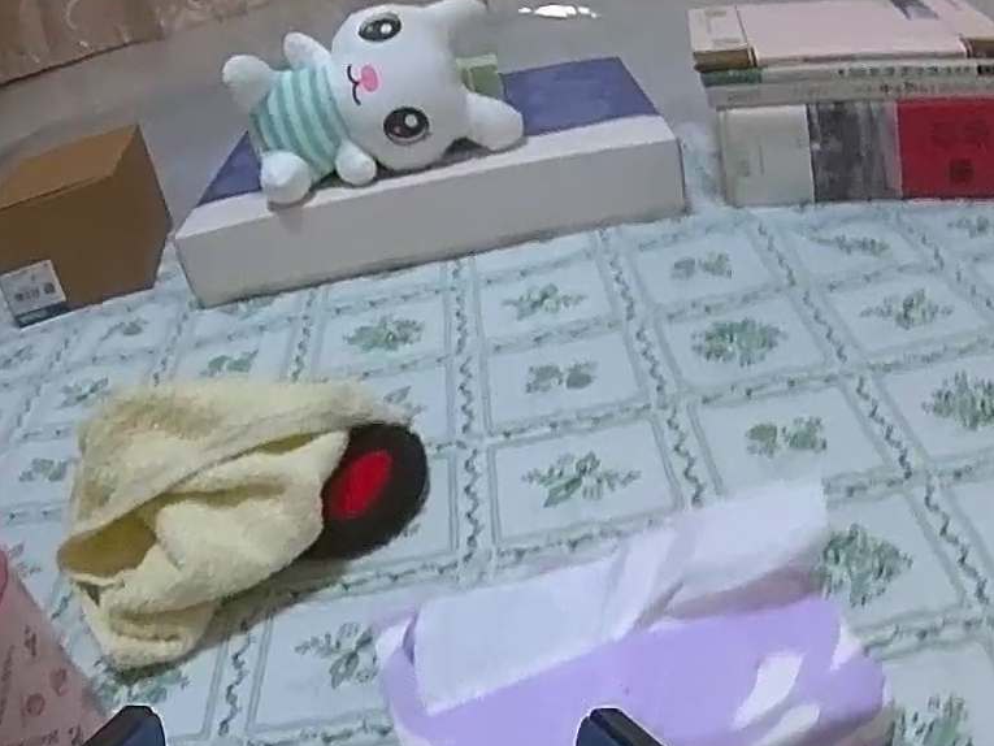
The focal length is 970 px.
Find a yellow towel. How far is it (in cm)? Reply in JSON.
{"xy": [195, 494], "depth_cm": 43.3}
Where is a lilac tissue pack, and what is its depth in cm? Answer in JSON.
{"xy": [765, 682], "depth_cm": 24.3}
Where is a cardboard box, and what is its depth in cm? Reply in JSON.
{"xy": [73, 225], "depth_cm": 72.7}
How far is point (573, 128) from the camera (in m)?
0.66
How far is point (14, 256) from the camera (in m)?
0.74
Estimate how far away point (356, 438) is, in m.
0.48
